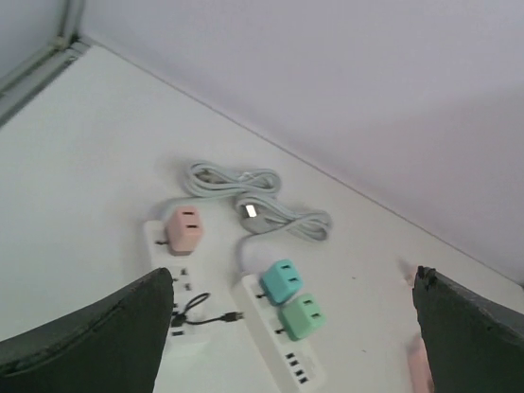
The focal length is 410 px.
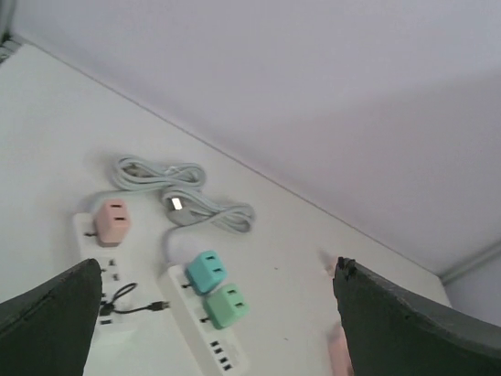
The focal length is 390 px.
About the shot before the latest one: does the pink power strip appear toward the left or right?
Right.
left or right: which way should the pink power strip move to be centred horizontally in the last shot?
Left.
